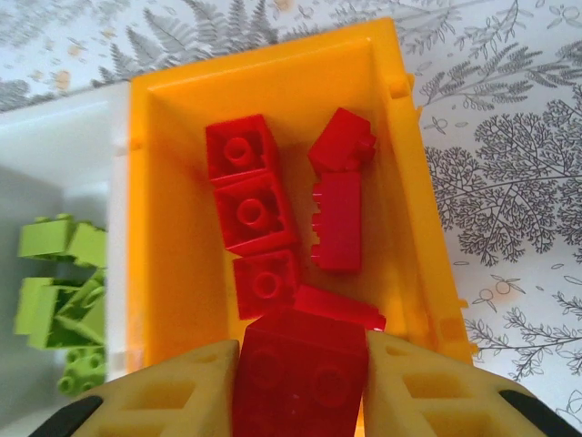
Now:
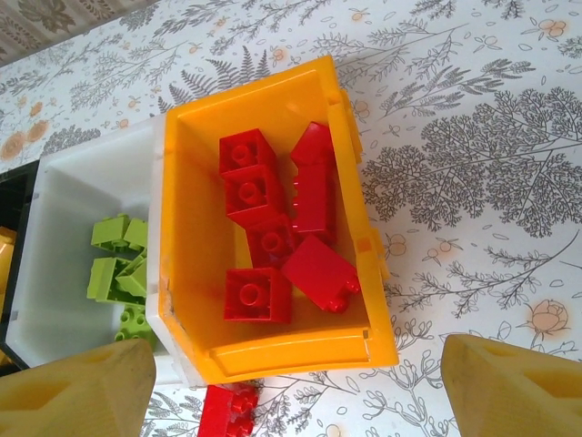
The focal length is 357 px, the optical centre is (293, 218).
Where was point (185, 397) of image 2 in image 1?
out of view
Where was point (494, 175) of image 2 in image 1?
[568, 198]
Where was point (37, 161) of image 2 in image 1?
out of view
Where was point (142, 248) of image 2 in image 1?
[95, 268]
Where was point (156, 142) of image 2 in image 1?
[118, 128]
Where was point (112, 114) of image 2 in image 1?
[45, 62]
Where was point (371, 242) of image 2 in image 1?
[462, 326]
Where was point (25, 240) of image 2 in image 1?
out of view
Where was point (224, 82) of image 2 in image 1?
[205, 33]
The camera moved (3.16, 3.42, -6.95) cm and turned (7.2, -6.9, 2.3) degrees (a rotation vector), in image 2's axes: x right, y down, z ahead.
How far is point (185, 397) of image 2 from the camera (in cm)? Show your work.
In image 1: out of view, so can't triangulate
Depth ≈ 25.8 cm
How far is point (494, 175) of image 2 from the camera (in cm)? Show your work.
In image 1: (568, 198)
Lens distortion: small
With the camera's turn undone = (568, 198) rotated by (-7.2, 6.9, -2.3) degrees = (643, 230)
Disparity in x = 643 - 494 = 149 px
Pixels from centre = 643 - 293 = 350 px
Depth = (focal length × move right - pixels from centre × move ahead) / disparity = (357 × 3.16 - 350 × (-6.95)) / 149 = (1128.12 - (-2432.5)) / 149 = 3560.62 / 149 = 23.9 cm
